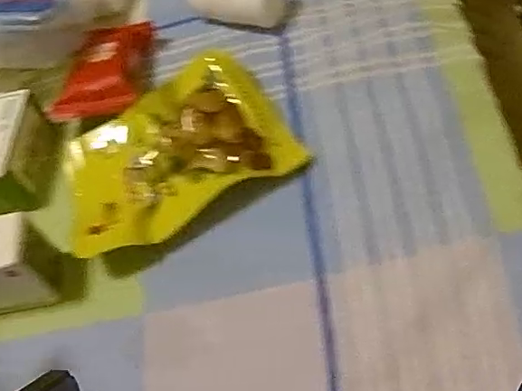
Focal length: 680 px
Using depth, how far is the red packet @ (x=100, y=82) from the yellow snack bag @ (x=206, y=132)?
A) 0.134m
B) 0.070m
B) 0.070m
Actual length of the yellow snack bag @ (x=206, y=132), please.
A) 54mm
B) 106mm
B) 106mm
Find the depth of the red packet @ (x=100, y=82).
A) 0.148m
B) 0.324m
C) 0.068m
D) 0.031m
B) 0.324m
